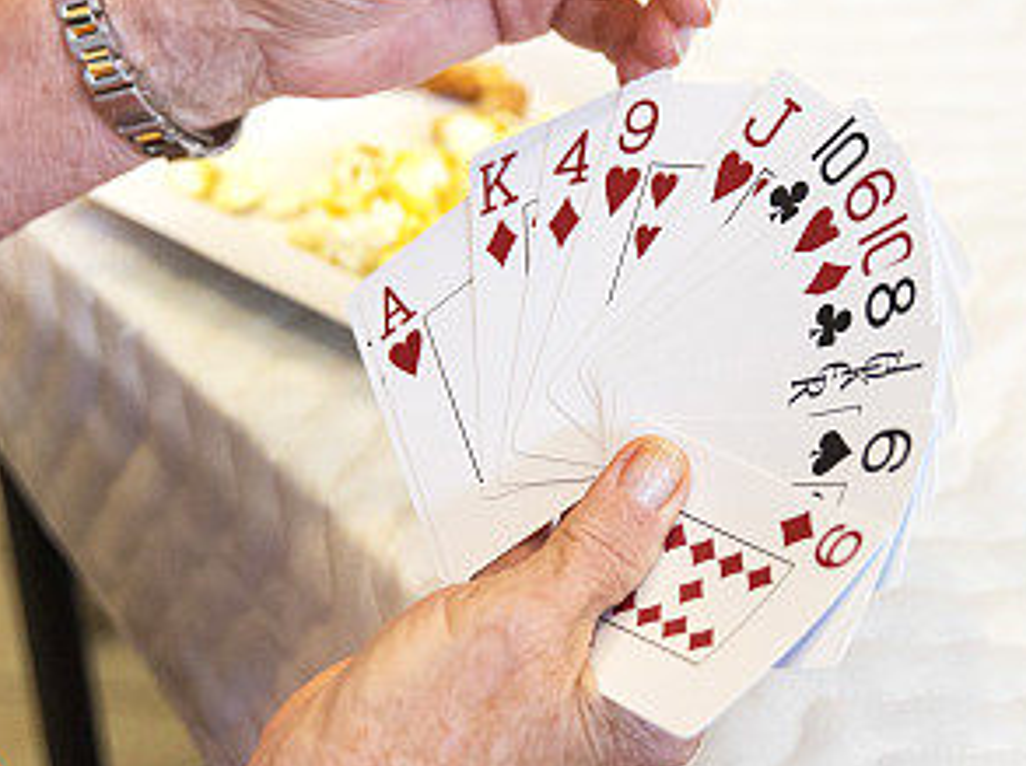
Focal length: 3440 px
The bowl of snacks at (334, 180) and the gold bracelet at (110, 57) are 3 in apart.
